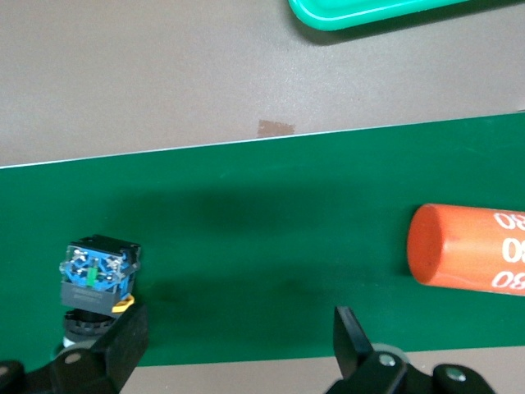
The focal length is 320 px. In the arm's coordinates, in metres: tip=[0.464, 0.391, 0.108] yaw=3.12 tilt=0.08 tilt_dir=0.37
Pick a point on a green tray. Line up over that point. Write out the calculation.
Green tray: at (320, 14)
Where the gripper would land: (252, 278)
Gap right in the image ≈ 0.047 m
Gap up in the image ≈ 0.178 m
Image right, in the arm's axes = (cos(yaw), sin(yaw)) = (cos(3.12), sin(3.12)) = (-1.000, 0.022)
Image up, in the arm's axes = (-sin(yaw), cos(yaw)) = (-0.022, -1.000)
Move = gap right × image right + gap up × image up = 0.047 × (-1.000, 0.022) + 0.178 × (-0.022, -1.000) = (-0.051, -0.177) m
Target = tip + move = (0.464, 0.391) + (-0.051, -0.177) = (0.413, 0.214) m
Length of the move = √((-0.051)² + (-0.177)²) = 0.184 m
Lined up already (within 0.02 m)? 0.184 ≥ 0.02, so no
